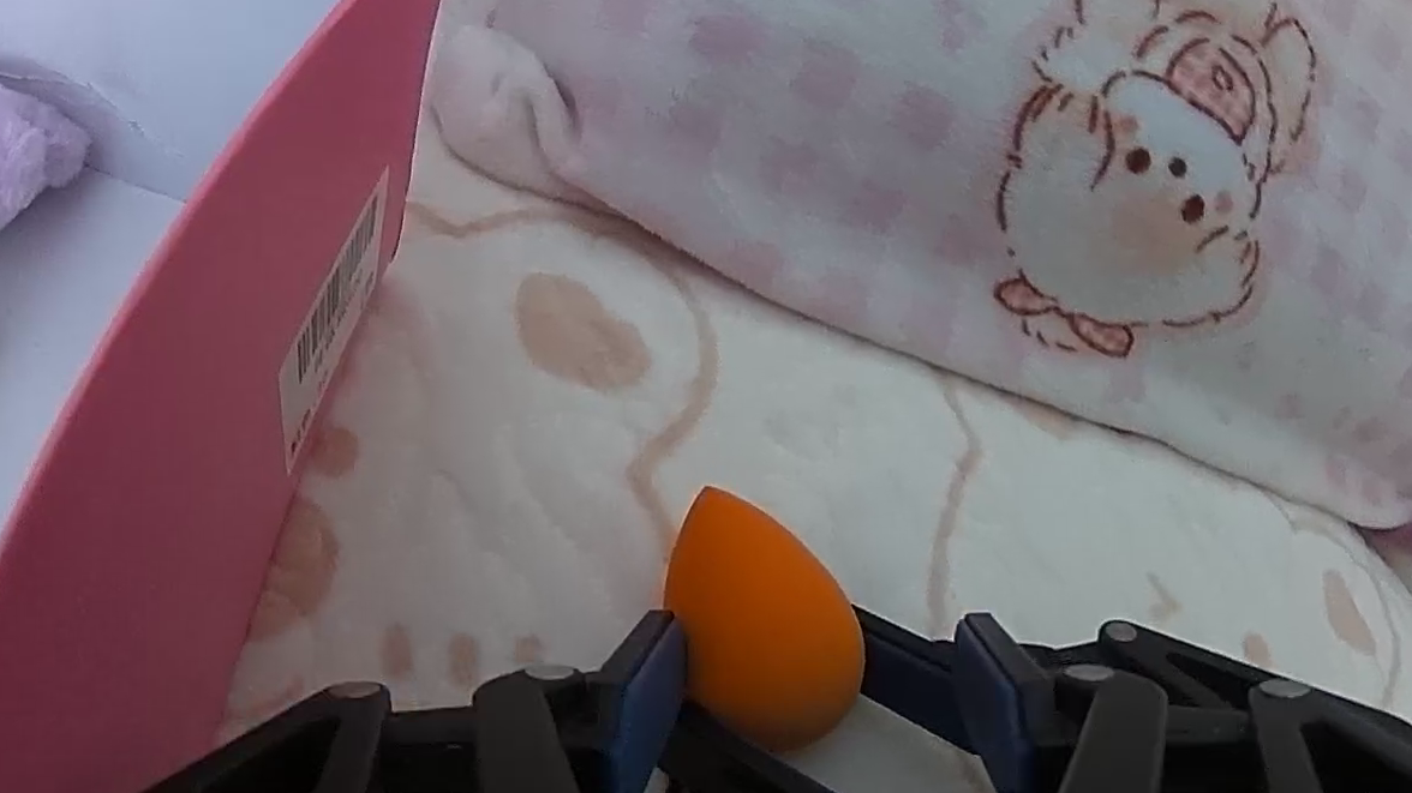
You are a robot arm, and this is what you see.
Input: Tell me how far it is between the pink checked pillow at pixel (x=1246, y=76) and the orange makeup sponge at pixel (x=773, y=628). Give it in centimeters. Number only.
Output: 21.7
Input: What's the z-distance of the orange makeup sponge from the camera in centimeters? Number only.
Output: 15.1
Input: how wide the orange makeup sponge is in centimeters? Number only.
Output: 4.2
